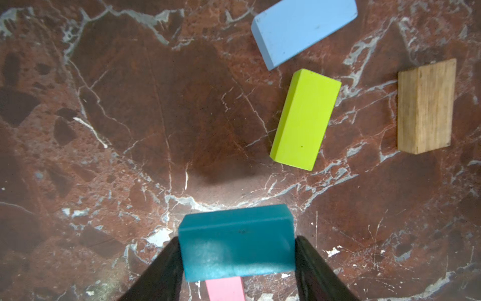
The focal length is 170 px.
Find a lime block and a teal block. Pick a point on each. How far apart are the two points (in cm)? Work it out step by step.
Lime block: pixel (304, 119), depth ≈ 11.6 cm
Teal block: pixel (234, 229), depth ≈ 8.5 cm
Difference across the image ≈ 7.4 cm
Depth difference = 11.6 - 8.5 = 3.1 cm
Total distance = √(difference across the image² + depth difference²) = √(7.4² + 3.1²) = 8.0 cm
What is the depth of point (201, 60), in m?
0.116
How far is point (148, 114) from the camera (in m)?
0.120
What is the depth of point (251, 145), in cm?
13.2
